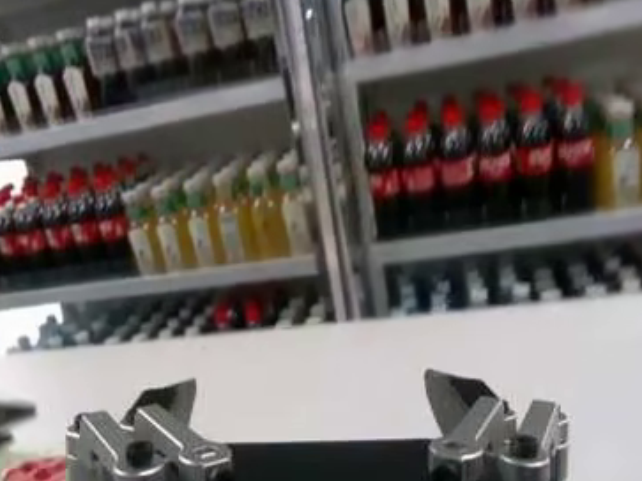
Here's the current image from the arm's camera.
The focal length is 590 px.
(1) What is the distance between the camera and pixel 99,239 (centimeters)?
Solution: ~132.3 cm
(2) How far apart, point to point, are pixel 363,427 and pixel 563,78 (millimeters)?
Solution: ~1014 mm
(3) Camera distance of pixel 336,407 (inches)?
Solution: ~20.2 in
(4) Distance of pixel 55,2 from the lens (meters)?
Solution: ~1.511 m
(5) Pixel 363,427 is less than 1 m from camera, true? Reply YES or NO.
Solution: YES
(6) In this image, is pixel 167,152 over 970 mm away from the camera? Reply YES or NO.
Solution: YES
